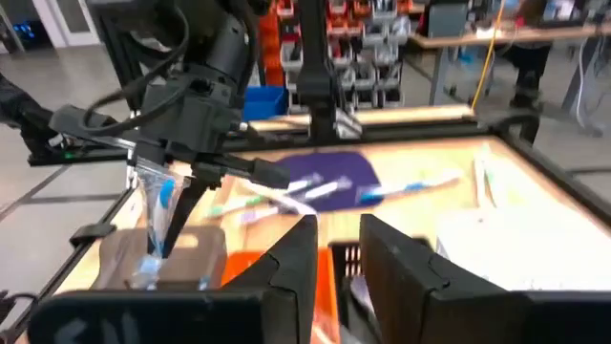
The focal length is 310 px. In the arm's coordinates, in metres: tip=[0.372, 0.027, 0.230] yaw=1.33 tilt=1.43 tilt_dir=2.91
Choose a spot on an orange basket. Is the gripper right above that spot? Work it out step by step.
Orange basket: pixel (241, 259)
Spot straight below the gripper: below the image
Error right in the image ≈ -0.098 m
Error up in the image ≈ 0.163 m
Image right, in the arm's axes = (cos(yaw), sin(yaw)) = (cos(1.33), sin(1.33)) = (0.238, 0.971)
Image up, in the arm's axes = (-sin(yaw), cos(yaw)) = (-0.971, 0.238)
Move = error right × image right + error up × image up = -0.098 × (0.238, 0.971) + 0.163 × (-0.971, 0.238) = (-0.182, -0.056) m
Goal = tip + move = (0.372, 0.027) + (-0.182, -0.056) = (0.190, -0.029) m
Distance to move = √((-0.182)² + (-0.056)²) = 0.190 m
Lined up (within 0.02 m)? 0.190 ≥ 0.02, so no
